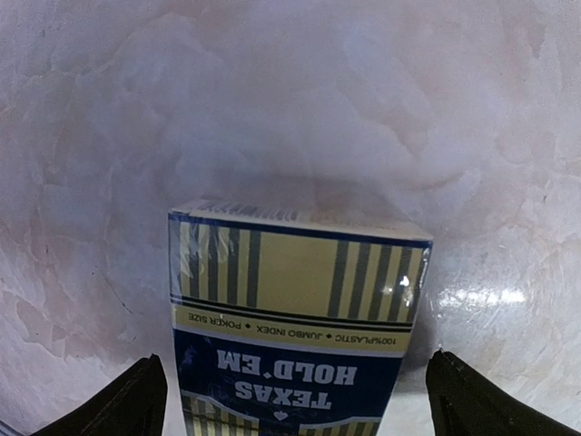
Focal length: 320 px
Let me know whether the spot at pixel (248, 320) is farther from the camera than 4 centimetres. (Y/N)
Y
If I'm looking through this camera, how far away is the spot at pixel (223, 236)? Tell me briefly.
About 7.5 centimetres from the camera.
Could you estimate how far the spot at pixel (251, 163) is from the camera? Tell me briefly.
Around 9.1 centimetres.
